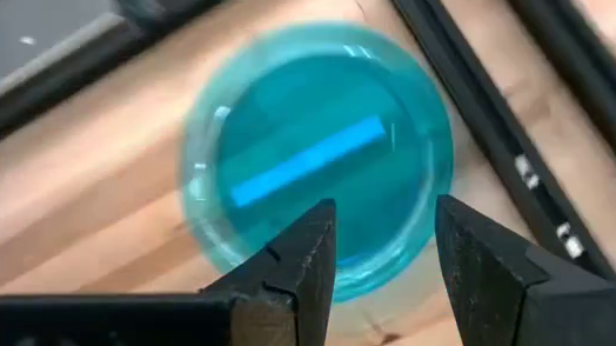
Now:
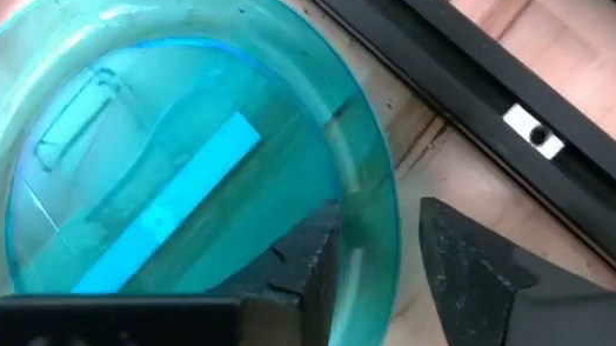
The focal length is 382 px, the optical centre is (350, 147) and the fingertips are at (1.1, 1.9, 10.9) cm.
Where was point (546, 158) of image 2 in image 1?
[529, 188]
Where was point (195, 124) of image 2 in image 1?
[353, 112]
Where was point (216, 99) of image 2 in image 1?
[366, 103]
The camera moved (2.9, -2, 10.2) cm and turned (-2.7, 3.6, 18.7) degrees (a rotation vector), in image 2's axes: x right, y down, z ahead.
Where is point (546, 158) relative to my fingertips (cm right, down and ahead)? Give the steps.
In image 1: (529, 188)
Lens distortion: small
Corrected for the turn = (529, 188) rotated by (2.7, -3.6, -18.7) degrees = (502, 115)
Disparity in x = 502 - 546 = -44 px
Pixels from centre = 502 - 350 = 152 px
Depth = (focal length * move right - pixels from centre * move ahead) / disparity = (382 * 2.9 - 152 * 10.2) / (-44) = (1107.8 - 1550.4) / (-44) = -442.6 / (-44) = 10.1 cm
Right of the camera = (x - centre x) * depth / focal length = (546 - 350) * 10.1 / 382 = 5.2 cm
Down from the camera = (y - centre y) * depth / focal length = (158 - 147) * 10.1 / 382 = 0.3 cm
Offset = (right, down, depth) - fingertips = (5.2, 0.3, 10.1) - (1.1, 1.9, 10.9) = (4.1, -1.6, -0.8) cm
Would the fingertips close on that exact spot? maybe
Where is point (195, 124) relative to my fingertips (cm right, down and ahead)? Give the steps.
In image 1: (353, 112)
Lens distortion: small
Corrected for the turn = (353, 112) rotated by (2.7, -3.6, -18.7) degrees = (315, 99)
Disparity in x = 315 - 195 = 120 px
Pixels from centre = 315 - 350 = -35 px
Depth = (focal length * move right - pixels from centre * move ahead) / disparity = (382 * 2.9 - (-35) * 10.2) / 120 = (1107.8 - (-357)) / 120 = 1464.8 / 120 = 12.2 cm
Right of the camera = (x - centre x) * depth / focal length = (195 - 350) * 12.2 / 382 = -5.0 cm
Down from the camera = (y - centre y) * depth / focal length = (124 - 147) * 12.2 / 382 = -0.7 cm
Offset = (right, down, depth) - fingertips = (-5.0, -0.7, 12.2) - (1.1, 1.9, 10.9) = (-6.1, -2.6, 1.3) cm
Would the fingertips close on that exact spot? no
